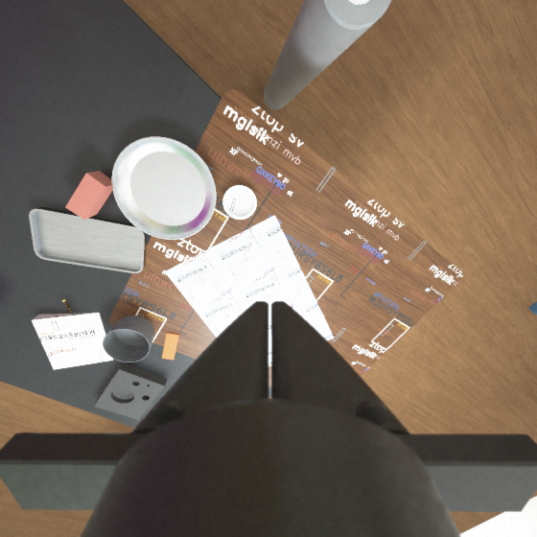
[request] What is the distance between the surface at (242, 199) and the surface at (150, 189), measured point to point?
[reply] About 13.4cm.
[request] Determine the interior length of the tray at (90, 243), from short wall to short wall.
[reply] About 14.8cm.
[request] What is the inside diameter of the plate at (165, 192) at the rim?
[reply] About 13.7cm.
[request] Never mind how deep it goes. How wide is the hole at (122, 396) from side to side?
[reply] About 4.5cm.
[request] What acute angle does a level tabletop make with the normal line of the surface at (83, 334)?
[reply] About 80°.
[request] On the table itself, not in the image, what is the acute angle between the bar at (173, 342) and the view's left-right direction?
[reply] About 72°.
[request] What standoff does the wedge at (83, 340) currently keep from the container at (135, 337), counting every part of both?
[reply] About 1.9cm.
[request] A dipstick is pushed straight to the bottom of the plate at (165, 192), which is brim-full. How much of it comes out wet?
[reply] About 1.7cm.
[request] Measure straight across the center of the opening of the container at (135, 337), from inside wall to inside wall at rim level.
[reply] About 7.4cm.
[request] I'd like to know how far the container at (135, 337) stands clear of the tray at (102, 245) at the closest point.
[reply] About 9.2cm.
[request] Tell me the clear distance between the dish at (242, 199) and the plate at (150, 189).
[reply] About 1.1cm.
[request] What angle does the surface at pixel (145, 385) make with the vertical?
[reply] About 89°.
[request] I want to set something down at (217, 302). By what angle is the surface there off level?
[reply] About 0°.
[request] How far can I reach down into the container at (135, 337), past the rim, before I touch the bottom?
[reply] About 3.8cm.
